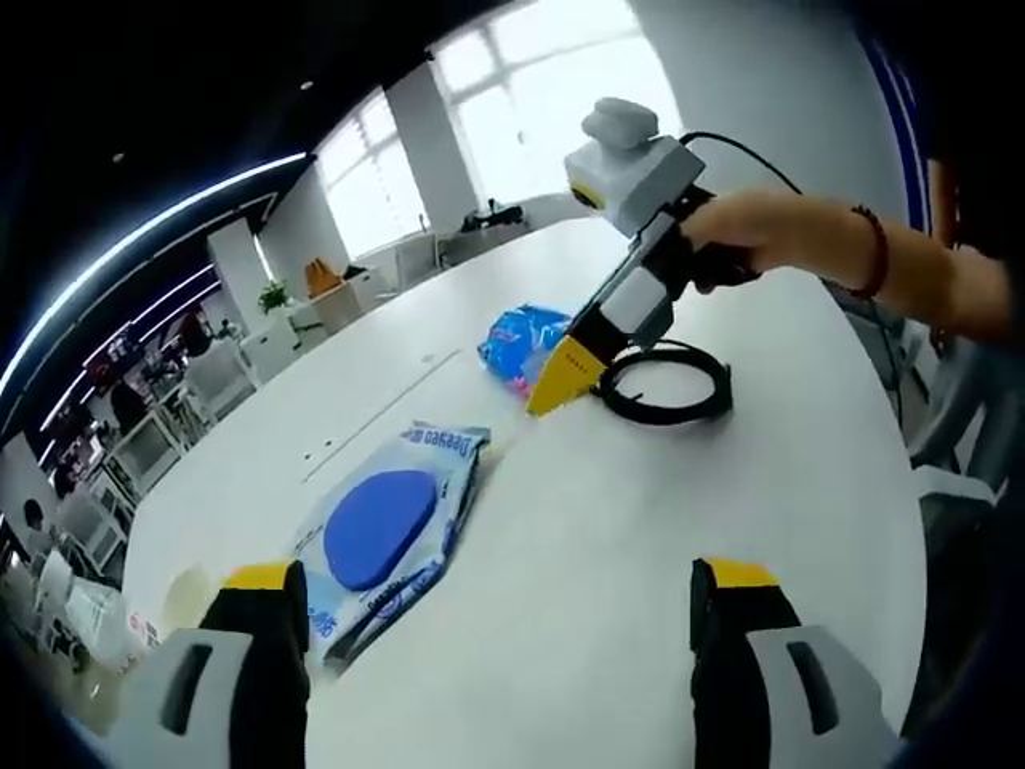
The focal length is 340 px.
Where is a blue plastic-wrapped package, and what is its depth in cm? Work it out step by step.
Position in the image: (524, 335)
Endpoints: (499, 376), (539, 308)
Size in the image = sqrt((539 - 499)^2 + (376 - 308)^2) = 79 px
True size: about 8.8 cm
Depth = focal length * true size / size in the image = 340 * 8.8 / 79 = 37.9 cm
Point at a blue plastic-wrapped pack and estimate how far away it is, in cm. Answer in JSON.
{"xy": [375, 543], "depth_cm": 22.6}
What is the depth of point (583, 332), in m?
0.197
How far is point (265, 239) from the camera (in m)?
4.350
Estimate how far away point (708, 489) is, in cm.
20.0
